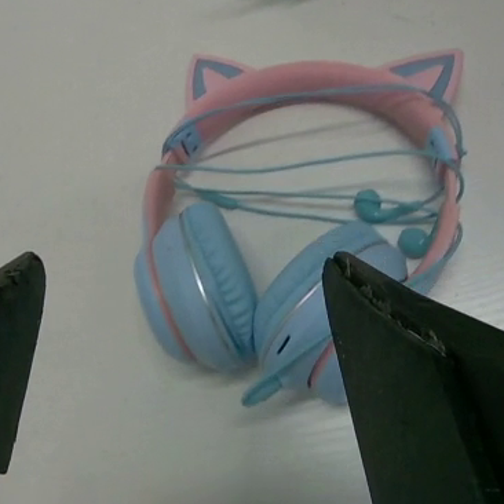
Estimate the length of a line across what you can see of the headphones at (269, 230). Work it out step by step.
True size ≈ 16.2 cm
Edges: (144, 233), (460, 226)
Size in the image = √((460 − 144)² + (233 − 226)²) = 316 px
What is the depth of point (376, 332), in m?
0.11
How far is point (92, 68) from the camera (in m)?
0.43
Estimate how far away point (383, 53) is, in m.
0.35
